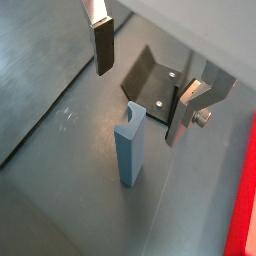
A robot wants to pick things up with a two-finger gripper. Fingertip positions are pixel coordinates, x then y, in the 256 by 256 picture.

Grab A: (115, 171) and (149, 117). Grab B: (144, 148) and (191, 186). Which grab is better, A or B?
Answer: A

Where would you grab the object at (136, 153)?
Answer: [[119, 116], [146, 164]]

